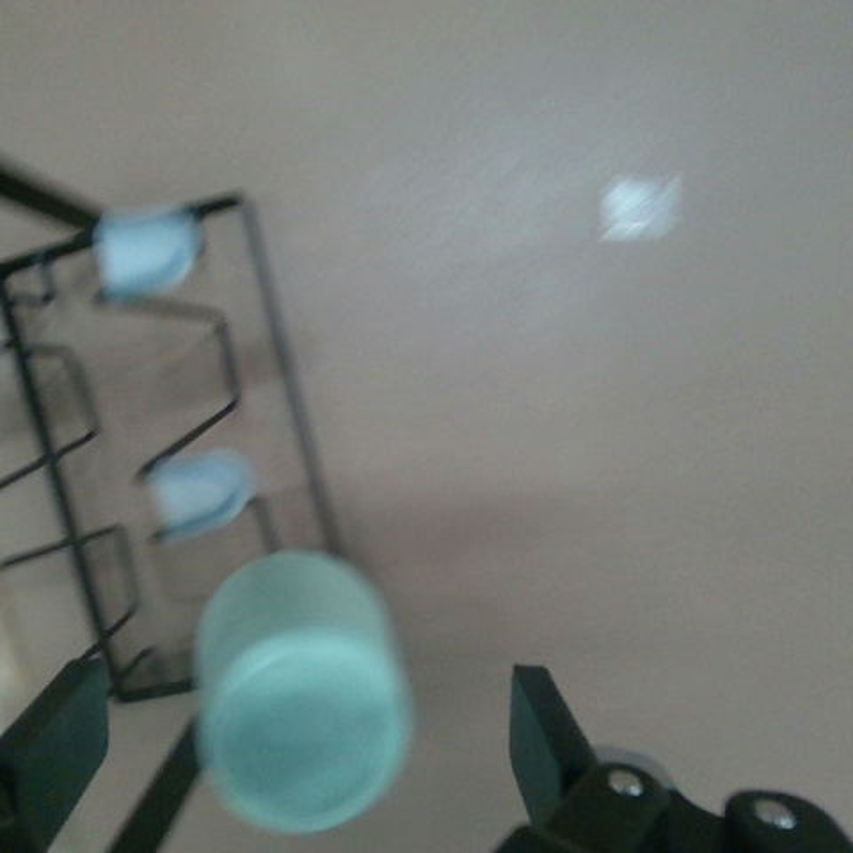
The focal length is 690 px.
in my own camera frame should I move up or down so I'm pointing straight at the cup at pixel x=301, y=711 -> Shift down, then it points at the cup at pixel x=301, y=711.
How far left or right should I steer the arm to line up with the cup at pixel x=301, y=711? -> 0.006 m to the left.
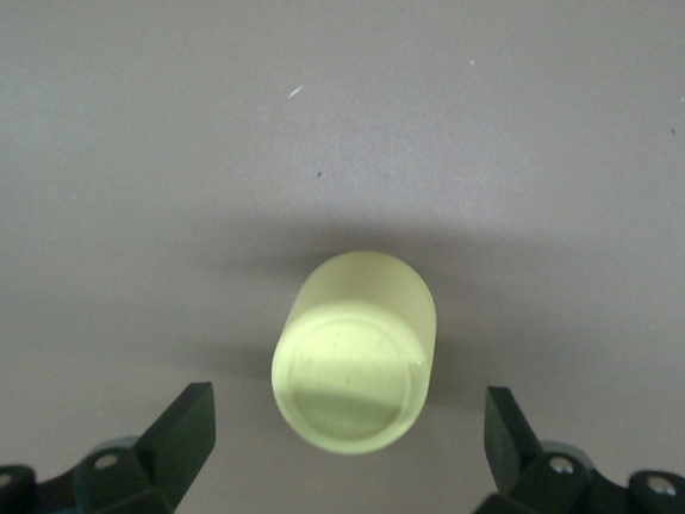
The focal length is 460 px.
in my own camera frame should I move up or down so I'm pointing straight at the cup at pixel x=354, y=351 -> Shift up, then it points at the cup at pixel x=354, y=351.
